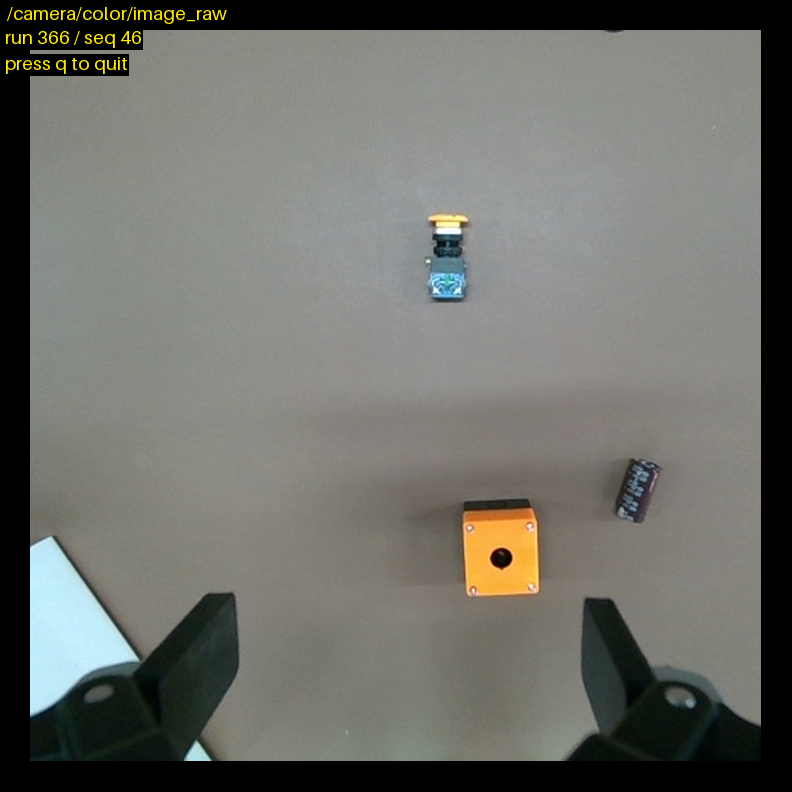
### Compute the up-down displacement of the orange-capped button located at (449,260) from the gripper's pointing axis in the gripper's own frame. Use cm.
Up 14.4 cm

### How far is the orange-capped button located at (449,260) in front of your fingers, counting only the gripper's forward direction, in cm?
Roughly 42.4 cm

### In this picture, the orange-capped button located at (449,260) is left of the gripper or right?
Right

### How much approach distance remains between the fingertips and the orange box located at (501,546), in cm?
Roughly 40.4 cm

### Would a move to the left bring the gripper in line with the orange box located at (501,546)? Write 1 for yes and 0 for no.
0

